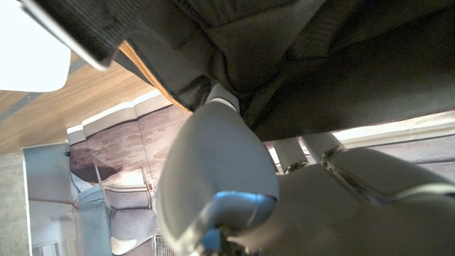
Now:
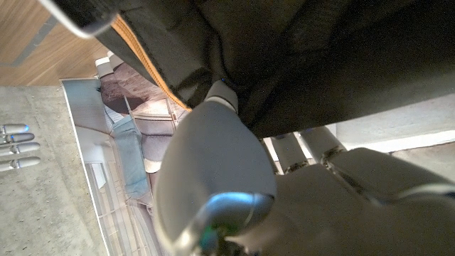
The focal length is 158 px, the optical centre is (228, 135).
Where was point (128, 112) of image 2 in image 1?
[98, 182]
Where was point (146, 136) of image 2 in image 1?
[116, 211]
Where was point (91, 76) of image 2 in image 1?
[60, 141]
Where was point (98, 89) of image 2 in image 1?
[67, 153]
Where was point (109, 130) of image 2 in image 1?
[73, 199]
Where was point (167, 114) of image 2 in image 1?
[142, 184]
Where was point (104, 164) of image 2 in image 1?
[60, 244]
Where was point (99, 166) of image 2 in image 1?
[52, 247]
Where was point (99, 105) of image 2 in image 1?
[65, 172]
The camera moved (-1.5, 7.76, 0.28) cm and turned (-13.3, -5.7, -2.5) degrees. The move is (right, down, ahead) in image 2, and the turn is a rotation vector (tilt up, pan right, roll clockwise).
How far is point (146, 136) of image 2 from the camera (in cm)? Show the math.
In image 1: (116, 211)
Lens distortion: small, but non-square pixels can throw off triangulation
Depth ≈ 57.0 cm
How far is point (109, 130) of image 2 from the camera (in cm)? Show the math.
In image 1: (73, 199)
Lens distortion: small, but non-square pixels can throw off triangulation
Depth ≈ 75.4 cm
